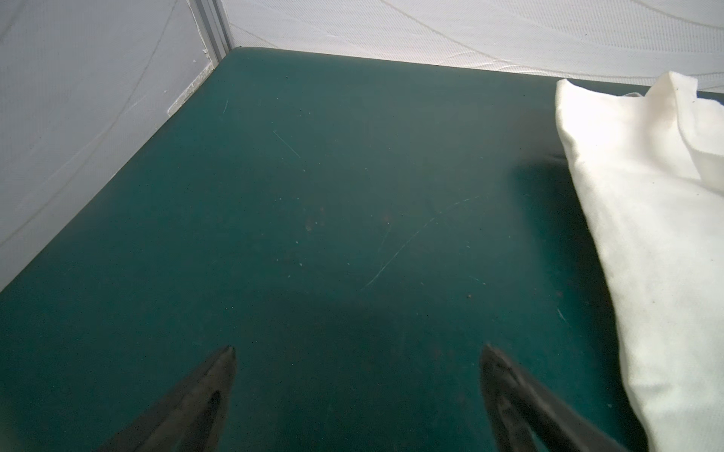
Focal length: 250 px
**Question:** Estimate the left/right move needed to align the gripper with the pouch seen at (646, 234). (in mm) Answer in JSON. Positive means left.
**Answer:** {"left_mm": -172}

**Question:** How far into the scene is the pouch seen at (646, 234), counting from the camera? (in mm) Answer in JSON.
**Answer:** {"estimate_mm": 152}

